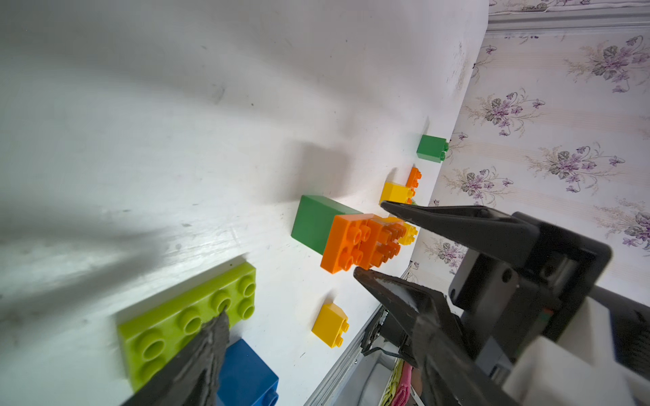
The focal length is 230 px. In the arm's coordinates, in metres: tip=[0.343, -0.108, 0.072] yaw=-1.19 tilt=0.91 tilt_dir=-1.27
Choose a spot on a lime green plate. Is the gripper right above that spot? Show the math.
Lime green plate: pixel (186, 319)
Spot straight below the gripper: (230, 256)
Error right in the picture: about -0.032 m
Error up in the picture: about -0.007 m
Picture right, in the arm's axes = (cos(yaw), sin(yaw)) = (cos(-1.19), sin(-1.19)) = (0.372, -0.928)
Picture up, in the arm's axes = (-sin(yaw), cos(yaw)) = (0.928, 0.372)
Move = error right * picture right + error up * picture up = -0.032 * (0.372, -0.928) + (-0.007) * (0.928, 0.372) = (-0.018, 0.027) m
Goal = tip + move = (0.343, -0.108) + (-0.018, 0.027) = (0.325, -0.081) m
Length of the move = sqrt((-0.018)^2 + 0.027^2) = 0.032 m
Lined up (within 0.02 m)? 0.032 >= 0.02, so no
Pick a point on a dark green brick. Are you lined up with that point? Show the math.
Dark green brick: pixel (316, 221)
Spot straight below the gripper: (230, 256)
Error right in the picture: about 0.058 m
Error up in the picture: about -0.003 m
Picture right, in the arm's axes = (cos(yaw), sin(yaw)) = (cos(-1.19), sin(-1.19)) = (0.372, -0.928)
Picture up, in the arm's axes = (-sin(yaw), cos(yaw)) = (0.928, 0.372)
Move = error right * picture right + error up * picture up = 0.058 * (0.372, -0.928) + (-0.003) * (0.928, 0.372) = (0.019, -0.055) m
Goal = tip + move = (0.343, -0.108) + (0.019, -0.055) = (0.362, -0.163) m
Length of the move = sqrt(0.019^2 + (-0.055)^2) = 0.058 m
Lined up (within 0.02 m)? 0.058 >= 0.02, so no
